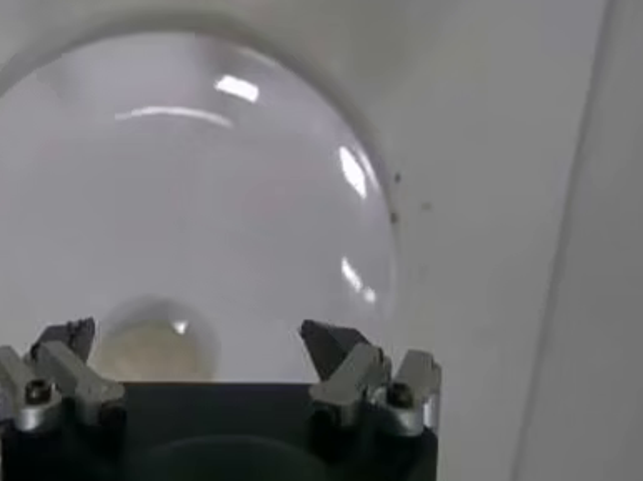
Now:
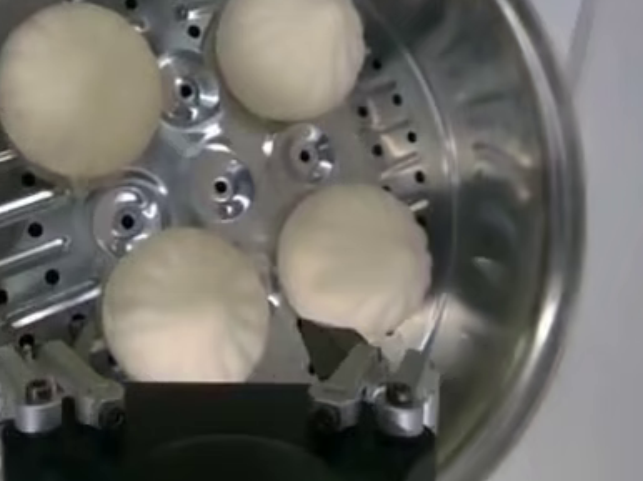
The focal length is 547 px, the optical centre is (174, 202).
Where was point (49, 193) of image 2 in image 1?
out of view
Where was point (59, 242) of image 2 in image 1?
out of view
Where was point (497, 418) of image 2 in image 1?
out of view
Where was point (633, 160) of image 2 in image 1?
out of view
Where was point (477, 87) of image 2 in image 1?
out of view
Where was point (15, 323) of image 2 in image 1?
out of view
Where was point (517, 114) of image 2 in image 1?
out of view
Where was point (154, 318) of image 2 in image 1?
out of view
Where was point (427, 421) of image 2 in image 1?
on the gripper
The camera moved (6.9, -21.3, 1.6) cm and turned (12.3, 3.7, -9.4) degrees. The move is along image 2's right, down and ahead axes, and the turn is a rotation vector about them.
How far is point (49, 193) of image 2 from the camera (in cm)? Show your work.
Match in image 1: out of view, so can't triangulate
Estimated depth ≈ 25.3 cm
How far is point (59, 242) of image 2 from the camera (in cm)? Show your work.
Match in image 1: out of view, so can't triangulate
Estimated depth ≈ 25.2 cm
